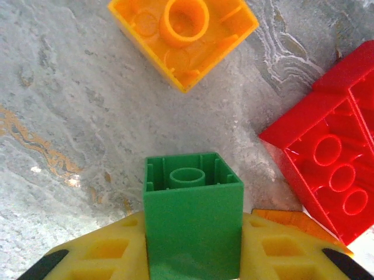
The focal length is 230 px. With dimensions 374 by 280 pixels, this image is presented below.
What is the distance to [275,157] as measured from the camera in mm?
99

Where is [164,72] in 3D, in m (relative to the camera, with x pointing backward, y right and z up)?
(-0.069, -0.008, 0.021)

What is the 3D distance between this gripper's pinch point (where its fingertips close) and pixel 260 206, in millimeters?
41

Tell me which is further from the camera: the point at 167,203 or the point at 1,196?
the point at 1,196

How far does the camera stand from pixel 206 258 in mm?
74

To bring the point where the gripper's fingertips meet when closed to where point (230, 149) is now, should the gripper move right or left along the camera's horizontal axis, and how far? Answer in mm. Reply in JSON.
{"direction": "right", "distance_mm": 17}

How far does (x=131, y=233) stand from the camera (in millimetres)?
73

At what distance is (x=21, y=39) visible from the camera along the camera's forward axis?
7.7 cm

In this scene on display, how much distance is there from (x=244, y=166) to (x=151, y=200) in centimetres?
5.5

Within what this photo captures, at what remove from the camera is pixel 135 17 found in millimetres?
78

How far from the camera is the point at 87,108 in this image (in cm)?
8.7

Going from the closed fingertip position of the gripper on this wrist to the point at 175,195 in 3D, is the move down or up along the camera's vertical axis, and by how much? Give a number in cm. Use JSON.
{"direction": "up", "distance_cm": 1.9}

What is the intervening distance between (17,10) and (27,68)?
18mm

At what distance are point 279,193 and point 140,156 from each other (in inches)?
2.84

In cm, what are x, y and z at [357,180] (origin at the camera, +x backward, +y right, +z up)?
(-10.5, 7.7, -1.9)

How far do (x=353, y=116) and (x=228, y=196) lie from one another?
5.9 centimetres

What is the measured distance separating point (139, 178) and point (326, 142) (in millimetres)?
78

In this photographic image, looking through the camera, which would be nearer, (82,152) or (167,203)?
(167,203)

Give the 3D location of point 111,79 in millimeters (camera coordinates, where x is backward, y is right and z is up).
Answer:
(-86, -29, 23)

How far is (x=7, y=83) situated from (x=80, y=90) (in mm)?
24

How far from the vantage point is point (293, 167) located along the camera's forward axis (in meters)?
0.09

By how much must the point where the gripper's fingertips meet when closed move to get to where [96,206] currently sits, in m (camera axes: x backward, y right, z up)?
(-0.005, -0.041, 0.007)

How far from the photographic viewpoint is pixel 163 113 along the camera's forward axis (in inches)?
3.67

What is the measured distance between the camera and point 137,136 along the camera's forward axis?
0.09 meters
